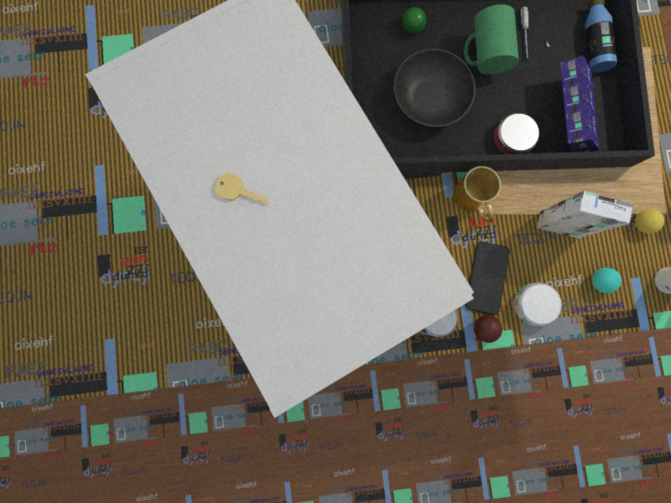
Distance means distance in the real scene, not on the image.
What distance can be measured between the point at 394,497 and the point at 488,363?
20.40 inches

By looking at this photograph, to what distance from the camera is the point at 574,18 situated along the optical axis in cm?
107.8

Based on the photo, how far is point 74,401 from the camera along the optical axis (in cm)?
156.7

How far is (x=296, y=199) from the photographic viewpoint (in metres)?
0.520

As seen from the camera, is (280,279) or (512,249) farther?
(512,249)

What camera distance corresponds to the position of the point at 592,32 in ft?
3.394

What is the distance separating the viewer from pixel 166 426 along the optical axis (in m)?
1.563

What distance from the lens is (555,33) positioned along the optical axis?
107.3 centimetres

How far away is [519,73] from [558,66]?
86mm

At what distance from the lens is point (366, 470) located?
1.558 m

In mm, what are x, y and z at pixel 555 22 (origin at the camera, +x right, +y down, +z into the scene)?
(481, -501, 1076)

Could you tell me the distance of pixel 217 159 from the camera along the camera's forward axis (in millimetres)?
523

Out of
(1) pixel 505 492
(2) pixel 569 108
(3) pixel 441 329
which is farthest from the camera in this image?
(1) pixel 505 492

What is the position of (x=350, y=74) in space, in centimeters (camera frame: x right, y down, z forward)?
(2.9, -35.1, 97.6)

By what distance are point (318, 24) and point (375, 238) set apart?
2.412 ft

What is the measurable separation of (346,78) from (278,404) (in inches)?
27.40

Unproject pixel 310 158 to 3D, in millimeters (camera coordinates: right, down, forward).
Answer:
(-26, -100, 525)

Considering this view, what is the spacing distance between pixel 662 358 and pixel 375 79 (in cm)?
134.8

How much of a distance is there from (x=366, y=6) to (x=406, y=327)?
32.83 inches

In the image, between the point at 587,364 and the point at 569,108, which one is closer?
the point at 569,108

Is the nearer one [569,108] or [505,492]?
[569,108]

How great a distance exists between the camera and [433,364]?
5.260 feet

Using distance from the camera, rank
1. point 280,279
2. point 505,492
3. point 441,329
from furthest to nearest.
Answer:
point 505,492
point 441,329
point 280,279
